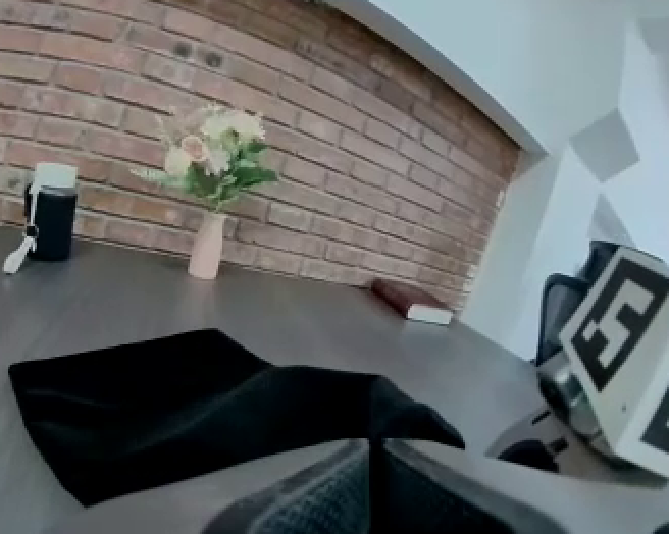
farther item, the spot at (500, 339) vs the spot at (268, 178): spot at (500, 339)
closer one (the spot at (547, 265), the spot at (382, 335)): spot at (382, 335)
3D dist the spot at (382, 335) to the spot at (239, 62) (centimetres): 68.0
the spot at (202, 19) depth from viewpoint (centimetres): 56.3
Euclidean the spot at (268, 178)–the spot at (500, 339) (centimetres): 94.7
